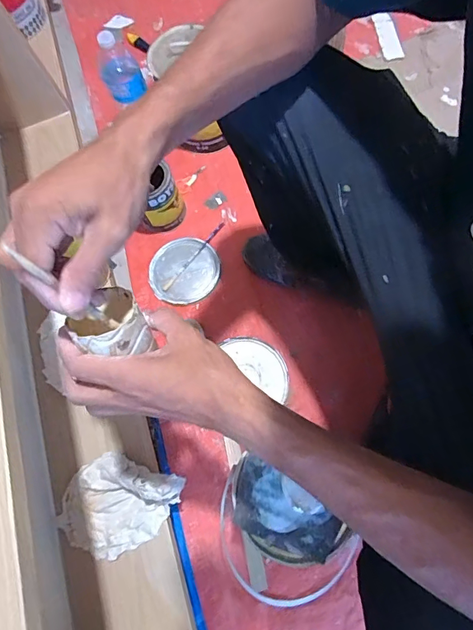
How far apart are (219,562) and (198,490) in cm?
11.6

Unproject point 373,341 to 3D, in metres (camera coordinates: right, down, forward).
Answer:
(0.255, 0.048, 0.756)

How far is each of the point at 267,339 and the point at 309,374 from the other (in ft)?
0.342

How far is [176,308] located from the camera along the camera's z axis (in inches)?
32.93

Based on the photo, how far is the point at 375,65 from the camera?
98.4cm

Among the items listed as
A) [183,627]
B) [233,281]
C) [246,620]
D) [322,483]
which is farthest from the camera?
[233,281]

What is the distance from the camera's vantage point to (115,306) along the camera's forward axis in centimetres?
36.2

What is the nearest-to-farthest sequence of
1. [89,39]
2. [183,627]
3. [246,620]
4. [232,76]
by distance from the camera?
[232,76] < [183,627] < [246,620] < [89,39]

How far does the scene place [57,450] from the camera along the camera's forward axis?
681mm

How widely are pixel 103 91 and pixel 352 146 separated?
89.2 centimetres

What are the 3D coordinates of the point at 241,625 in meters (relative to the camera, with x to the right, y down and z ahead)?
(0.009, 0.493, 0.675)

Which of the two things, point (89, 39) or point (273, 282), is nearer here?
point (273, 282)

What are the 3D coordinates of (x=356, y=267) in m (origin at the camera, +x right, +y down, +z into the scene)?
(0.122, -0.049, 0.413)

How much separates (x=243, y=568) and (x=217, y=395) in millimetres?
514

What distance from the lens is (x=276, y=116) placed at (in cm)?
48.6

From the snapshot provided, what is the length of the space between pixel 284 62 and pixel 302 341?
523 mm

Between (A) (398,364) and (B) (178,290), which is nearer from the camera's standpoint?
(A) (398,364)

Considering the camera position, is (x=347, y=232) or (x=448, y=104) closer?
(x=347, y=232)

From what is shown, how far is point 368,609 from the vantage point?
1.245 feet

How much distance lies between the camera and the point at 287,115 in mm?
402

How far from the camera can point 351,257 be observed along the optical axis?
0.410m

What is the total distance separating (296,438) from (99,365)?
0.157 m

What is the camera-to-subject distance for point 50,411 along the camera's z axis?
69.8 cm
